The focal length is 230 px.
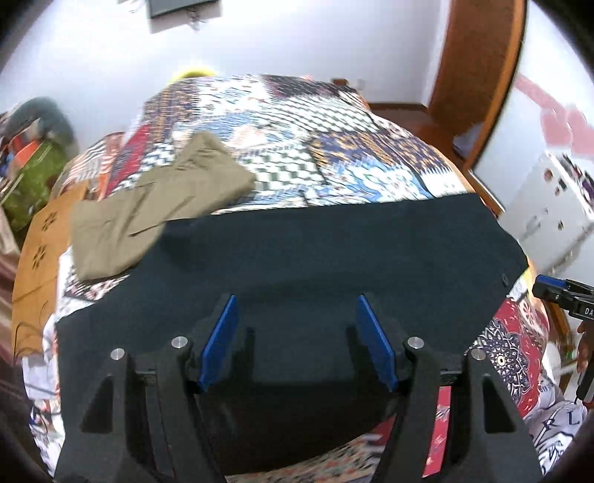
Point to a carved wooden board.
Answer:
[41, 237]

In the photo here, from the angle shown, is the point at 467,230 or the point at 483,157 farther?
the point at 483,157

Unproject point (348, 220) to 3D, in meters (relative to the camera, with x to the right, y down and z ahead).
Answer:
(0.052, -0.020, 0.233)

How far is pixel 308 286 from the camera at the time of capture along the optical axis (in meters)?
0.182

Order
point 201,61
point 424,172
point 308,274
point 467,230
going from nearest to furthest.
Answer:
point 308,274 < point 467,230 < point 424,172 < point 201,61

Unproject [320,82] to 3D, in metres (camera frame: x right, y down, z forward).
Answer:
(0.064, -0.465, 0.556)

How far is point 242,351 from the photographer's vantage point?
0.148 meters

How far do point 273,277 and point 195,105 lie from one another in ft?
1.787

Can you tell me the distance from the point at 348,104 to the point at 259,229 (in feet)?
1.652

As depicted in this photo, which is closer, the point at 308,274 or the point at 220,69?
the point at 308,274

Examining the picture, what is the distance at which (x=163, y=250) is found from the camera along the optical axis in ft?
0.706

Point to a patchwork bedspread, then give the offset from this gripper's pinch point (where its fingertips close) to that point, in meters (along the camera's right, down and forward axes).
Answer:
(334, 122), offset (0.076, -0.287, 0.310)

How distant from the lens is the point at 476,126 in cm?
123.8

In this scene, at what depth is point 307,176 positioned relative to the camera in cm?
32.7

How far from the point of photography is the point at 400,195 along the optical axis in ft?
1.050

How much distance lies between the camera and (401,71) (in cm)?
150.4

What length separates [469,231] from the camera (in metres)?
0.252

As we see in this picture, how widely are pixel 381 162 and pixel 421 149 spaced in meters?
0.131

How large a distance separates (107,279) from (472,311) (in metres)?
0.451
